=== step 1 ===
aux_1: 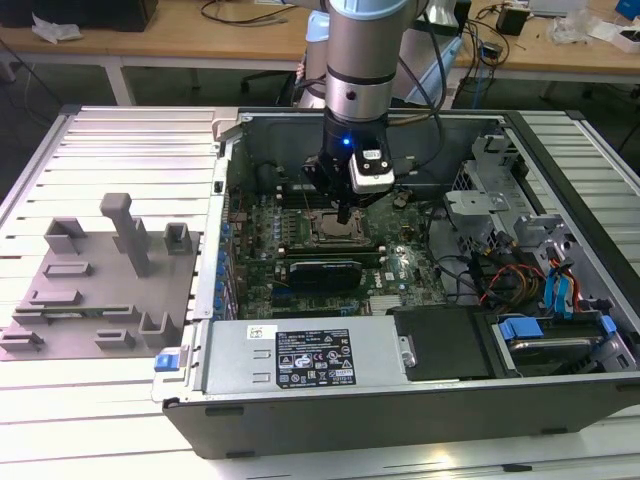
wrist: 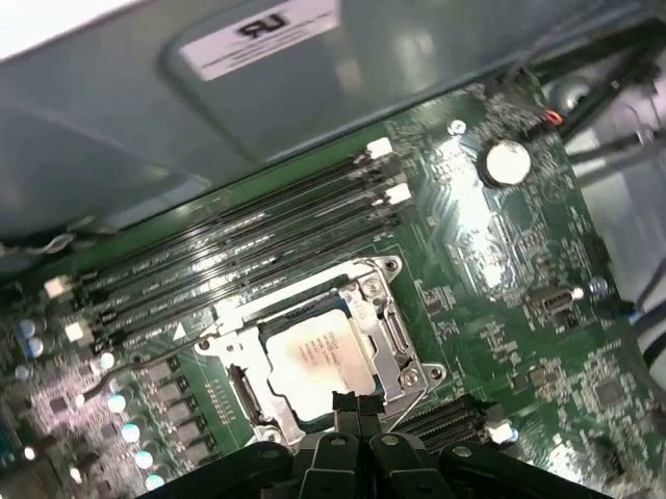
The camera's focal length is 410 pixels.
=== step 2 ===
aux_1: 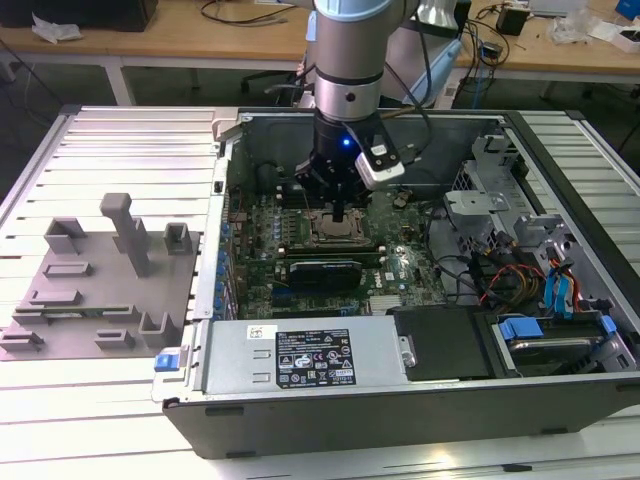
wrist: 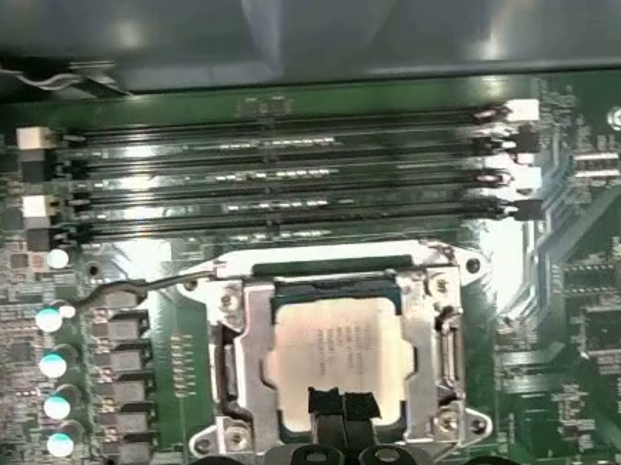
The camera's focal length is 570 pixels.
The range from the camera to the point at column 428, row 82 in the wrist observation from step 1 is 7 inches.
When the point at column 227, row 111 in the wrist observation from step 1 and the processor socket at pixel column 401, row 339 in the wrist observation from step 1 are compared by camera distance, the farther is the processor socket at pixel column 401, row 339 in the wrist observation from step 1.
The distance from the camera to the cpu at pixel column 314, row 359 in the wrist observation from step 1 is 7 inches.
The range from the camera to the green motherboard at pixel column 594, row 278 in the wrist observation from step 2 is 8 inches.
